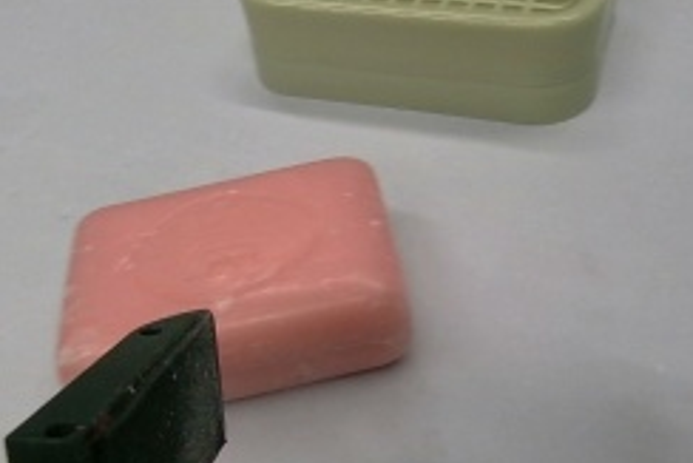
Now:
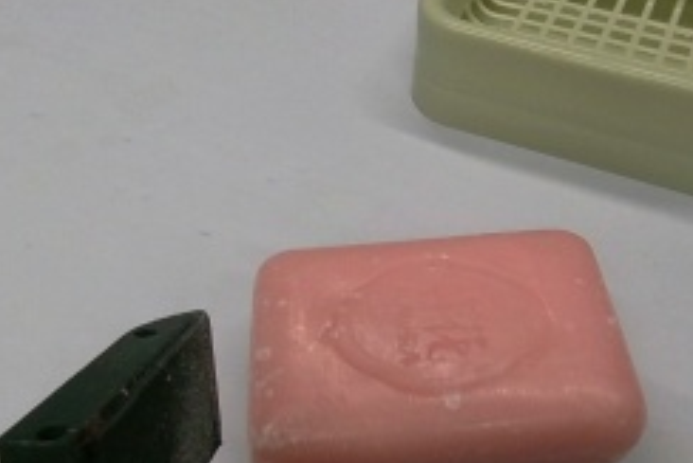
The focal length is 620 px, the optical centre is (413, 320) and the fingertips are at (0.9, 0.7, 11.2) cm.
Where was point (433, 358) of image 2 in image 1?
[212, 273]
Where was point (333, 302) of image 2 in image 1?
[133, 241]
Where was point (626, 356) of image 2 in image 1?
[390, 252]
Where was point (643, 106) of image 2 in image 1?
[439, 45]
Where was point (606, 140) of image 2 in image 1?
[420, 83]
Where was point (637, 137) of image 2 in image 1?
[445, 75]
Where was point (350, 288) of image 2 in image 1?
[149, 228]
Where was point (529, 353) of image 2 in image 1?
[295, 258]
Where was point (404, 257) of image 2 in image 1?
[199, 197]
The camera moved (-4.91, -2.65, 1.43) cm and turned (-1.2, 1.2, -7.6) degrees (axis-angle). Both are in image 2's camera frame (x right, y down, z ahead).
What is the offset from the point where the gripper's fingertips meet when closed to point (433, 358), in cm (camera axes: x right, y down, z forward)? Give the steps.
Same point in image 1: (212, 273)
Lens distortion: small
Corrected for the turn = (212, 273) rotated by (1.2, -1.2, 7.6) degrees = (206, 232)
Disparity in x = 206 - 433 = -227 px
Pixels from centre = 206 - 413 = -207 px
Depth = (focal length * move right - pixels from centre * move ahead) / disparity = (620 * (-4.91) - (-207) * 1.43) / (-227) = (-3044.2 - (-296.01)) / (-227) = -2748.19 / (-227) = 12.1 cm
Right of the camera = (x - centre x) * depth / focal length = (433 - 413) * 12.1 / 620 = 0.4 cm
Down from the camera = (y - centre y) * depth / focal length = (358 - 320) * 12.1 / 620 = 0.7 cm
From the fingertips = (right, down, depth) - fingertips = (0.4, 0.7, 12.1) - (0.9, 0.7, 11.2) = (-0.5, 0.0, 0.9) cm
Would closing now pinch that exact spot? maybe
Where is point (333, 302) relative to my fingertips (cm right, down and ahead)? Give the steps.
Same point in image 1: (133, 241)
Lens distortion: small
Corrected for the turn = (133, 241) rotated by (1.2, -1.2, 7.6) degrees = (130, 189)
Disparity in x = 130 - 333 = -203 px
Pixels from centre = 130 - 413 = -283 px
Depth = (focal length * move right - pixels from centre * move ahead) / disparity = (620 * (-4.91) - (-283) * 1.43) / (-203) = (-3044.2 - (-404.69)) / (-203) = -2639.51 / (-203) = 13.0 cm
Right of the camera = (x - centre x) * depth / focal length = (333 - 413) * 13.0 / 620 = -1.7 cm
Down from the camera = (y - centre y) * depth / focal length = (302 - 320) * 13.0 / 620 = -0.4 cm
From the fingertips = (right, down, depth) - fingertips = (-1.7, -0.4, 13.0) - (0.9, 0.7, 11.2) = (-2.6, -1.1, 1.8) cm
Would closing now pinch that exact spot? no
